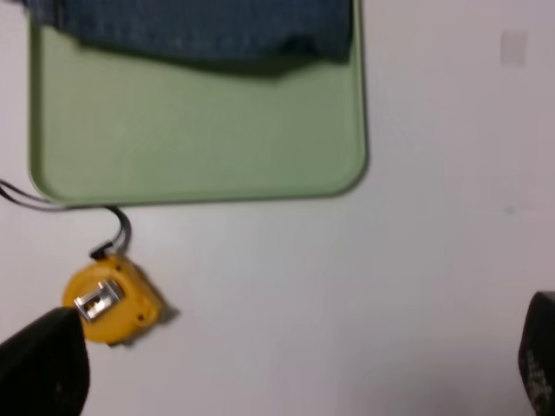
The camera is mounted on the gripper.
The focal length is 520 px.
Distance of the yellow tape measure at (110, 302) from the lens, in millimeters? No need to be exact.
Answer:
390 millimeters
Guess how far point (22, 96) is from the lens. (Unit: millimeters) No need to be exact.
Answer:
434 millimeters
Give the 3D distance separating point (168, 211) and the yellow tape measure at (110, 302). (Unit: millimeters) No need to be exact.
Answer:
82 millimeters
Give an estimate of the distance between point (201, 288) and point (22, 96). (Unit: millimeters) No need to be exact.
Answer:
215 millimeters
